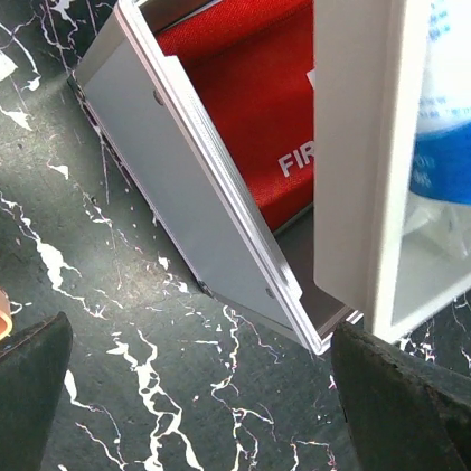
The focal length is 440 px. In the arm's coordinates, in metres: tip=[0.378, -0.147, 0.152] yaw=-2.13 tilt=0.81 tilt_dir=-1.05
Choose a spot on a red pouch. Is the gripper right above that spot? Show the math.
Red pouch: pixel (245, 50)
Spot straight below the gripper: (104, 266)
Offset right in the picture ≈ 0.090 m
Offset up in the picture ≈ 0.133 m
Picture right, in the arm's axes = (cos(yaw), sin(yaw)) = (cos(-2.13), sin(-2.13)) = (-0.531, -0.848)
Picture up, in the arm's axes = (-sin(yaw), cos(yaw)) = (0.848, -0.531)
Move = offset right × picture right + offset up × picture up = 0.090 × (-0.531, -0.848) + 0.133 × (0.848, -0.531) = (0.065, -0.147) m
New position = tip + move = (0.378, -0.147) + (0.065, -0.147) = (0.443, -0.294) m
Distance to move = √(0.065² + (-0.147)²) = 0.161 m
Lined up (within 0.02 m)? 0.161 ≥ 0.02, so no
